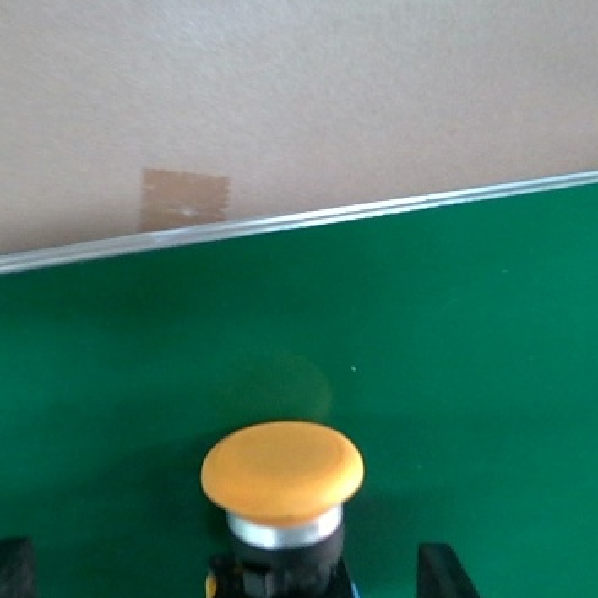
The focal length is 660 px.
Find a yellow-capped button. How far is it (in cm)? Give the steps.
Location: (279, 472)
Endpoints: (201, 473), (362, 473)
Size in the image = 362 - 201 = 161 px
True size ~ 3.9 cm
Distance = focal length * true size / size in the image = 660 * 3.9 / 161 = 16.0 cm
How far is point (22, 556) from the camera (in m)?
0.14
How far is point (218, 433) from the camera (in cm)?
17.0
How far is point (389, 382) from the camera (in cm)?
17.2
